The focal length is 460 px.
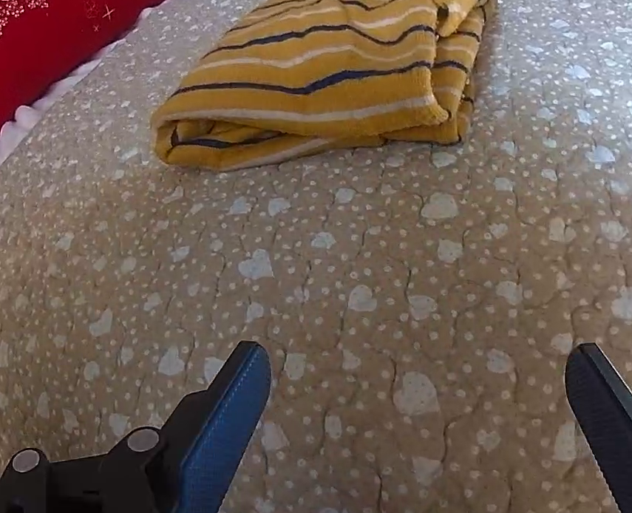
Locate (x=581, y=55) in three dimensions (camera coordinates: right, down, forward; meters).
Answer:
(0.190, -0.149, 0.268)

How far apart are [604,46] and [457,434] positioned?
310 millimetres

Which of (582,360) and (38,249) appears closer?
(582,360)

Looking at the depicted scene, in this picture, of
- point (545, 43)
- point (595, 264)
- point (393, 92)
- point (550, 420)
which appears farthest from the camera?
point (545, 43)

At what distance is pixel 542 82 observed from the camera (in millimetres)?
259

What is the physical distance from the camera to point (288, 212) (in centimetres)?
23.9

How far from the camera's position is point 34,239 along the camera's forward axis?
308 mm

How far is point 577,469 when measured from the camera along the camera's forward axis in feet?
0.407

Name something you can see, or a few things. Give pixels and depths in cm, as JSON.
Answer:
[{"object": "quilt", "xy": [426, 276], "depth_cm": 19.1}]

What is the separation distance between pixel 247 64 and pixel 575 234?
21.1cm

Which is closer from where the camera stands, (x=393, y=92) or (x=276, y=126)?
(x=393, y=92)

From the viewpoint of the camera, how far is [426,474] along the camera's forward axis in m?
0.145

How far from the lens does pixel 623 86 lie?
0.769 ft

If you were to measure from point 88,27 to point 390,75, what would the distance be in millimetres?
627

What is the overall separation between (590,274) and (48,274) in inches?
12.55

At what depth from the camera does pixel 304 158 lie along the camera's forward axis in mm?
269

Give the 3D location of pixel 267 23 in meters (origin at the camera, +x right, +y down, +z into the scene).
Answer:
(-0.040, -0.158, 0.283)

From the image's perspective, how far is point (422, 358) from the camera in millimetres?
171
